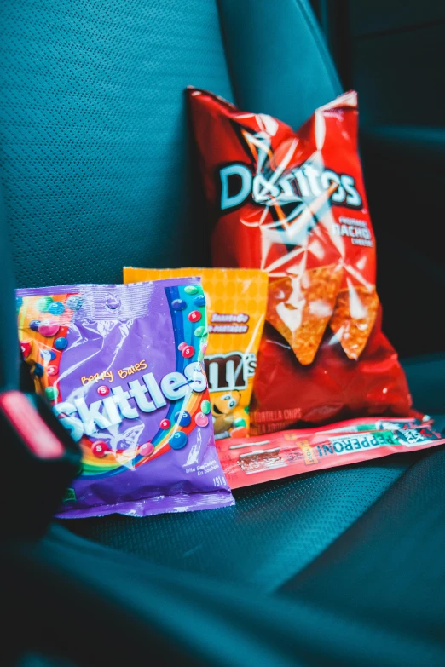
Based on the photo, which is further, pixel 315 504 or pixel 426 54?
pixel 426 54

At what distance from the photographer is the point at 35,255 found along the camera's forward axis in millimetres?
709

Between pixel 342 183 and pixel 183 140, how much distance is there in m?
0.24

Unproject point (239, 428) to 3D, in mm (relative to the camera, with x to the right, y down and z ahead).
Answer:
(24, 130, 804)

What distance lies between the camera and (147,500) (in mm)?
651

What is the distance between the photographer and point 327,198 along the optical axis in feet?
2.76

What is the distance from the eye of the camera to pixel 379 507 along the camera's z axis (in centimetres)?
65

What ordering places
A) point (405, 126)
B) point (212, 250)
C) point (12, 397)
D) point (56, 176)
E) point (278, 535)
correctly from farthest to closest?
point (405, 126), point (212, 250), point (56, 176), point (278, 535), point (12, 397)

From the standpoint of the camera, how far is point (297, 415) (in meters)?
0.82

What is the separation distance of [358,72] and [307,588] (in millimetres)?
1186

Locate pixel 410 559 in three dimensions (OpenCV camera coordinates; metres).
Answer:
(0.18, 0.21, 0.56)

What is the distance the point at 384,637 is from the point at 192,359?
0.37 metres

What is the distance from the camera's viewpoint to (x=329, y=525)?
61 centimetres

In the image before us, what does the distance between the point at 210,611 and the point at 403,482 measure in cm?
35

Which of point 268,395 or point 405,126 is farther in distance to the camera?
point 405,126

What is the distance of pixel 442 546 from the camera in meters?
0.58

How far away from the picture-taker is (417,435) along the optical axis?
771 mm

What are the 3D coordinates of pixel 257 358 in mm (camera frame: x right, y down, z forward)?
(48, 35, 824)

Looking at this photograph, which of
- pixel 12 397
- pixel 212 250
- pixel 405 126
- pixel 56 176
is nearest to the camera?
pixel 12 397

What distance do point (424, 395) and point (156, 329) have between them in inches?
18.2

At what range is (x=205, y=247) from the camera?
35.5 inches

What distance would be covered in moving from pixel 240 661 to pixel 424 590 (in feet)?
0.69
